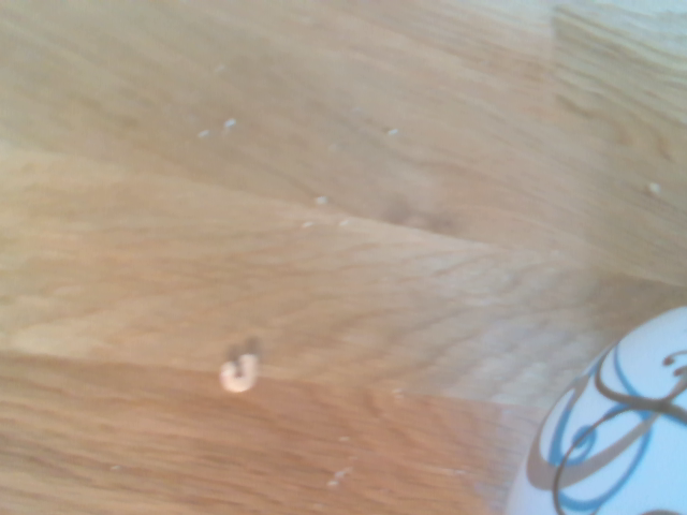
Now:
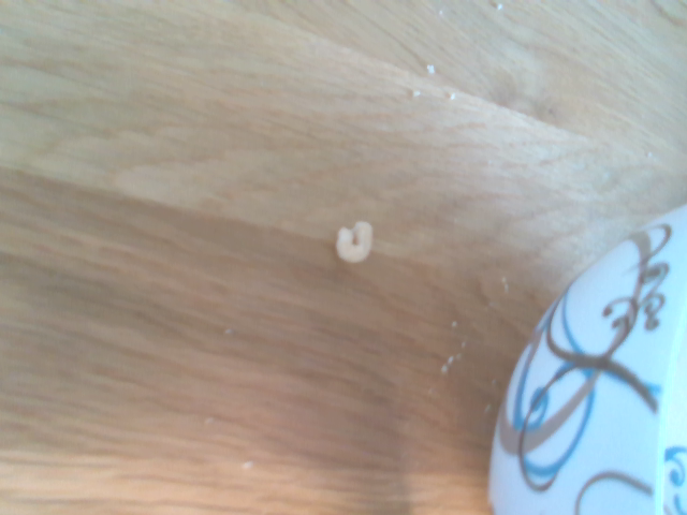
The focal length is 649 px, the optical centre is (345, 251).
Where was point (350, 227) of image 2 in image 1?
[235, 360]
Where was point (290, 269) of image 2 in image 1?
[177, 403]
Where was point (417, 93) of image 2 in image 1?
[307, 224]
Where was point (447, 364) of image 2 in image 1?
[335, 477]
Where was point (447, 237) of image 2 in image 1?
[337, 356]
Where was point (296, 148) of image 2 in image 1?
[186, 290]
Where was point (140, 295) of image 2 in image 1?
[33, 441]
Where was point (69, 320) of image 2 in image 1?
out of view
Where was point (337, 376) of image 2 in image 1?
[223, 498]
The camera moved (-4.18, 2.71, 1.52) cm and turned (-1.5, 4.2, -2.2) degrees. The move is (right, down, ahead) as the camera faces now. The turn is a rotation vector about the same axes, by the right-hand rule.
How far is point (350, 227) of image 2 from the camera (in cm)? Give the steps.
Same point in image 1: (235, 360)
Lens distortion: small
Corrected for the turn = (235, 360) rotated by (1.5, -4.2, 2.2) degrees = (182, 339)
Shift in x = 182 − 350 = -168 px
Pixels from centre = 182 − 345 = -163 px
Depth = (focal length × move right − pixels from centre × move ahead) / shift = (649 × (-4.18) − (-163) × 1.52) / (-168) = (-2712.82 − (-247.76)) / (-168) = -2465.06 / (-168) = 14.7 cm
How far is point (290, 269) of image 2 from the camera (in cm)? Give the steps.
Same point in image 1: (177, 403)
Lens distortion: small
Corrected for the turn = (177, 403) rotated by (1.5, -4.2, 2.2) degrees = (121, 381)
Shift in x = 121 − 290 = -169 px
Pixels from centre = 121 − 345 = -224 px
Depth = (focal length × move right − pixels from centre × move ahead) / shift = (649 × (-4.18) − (-224) × 1.52) / (-169) = (-2712.82 − (-340.48)) / (-169) = -2372.34 / (-169) = 14.0 cm
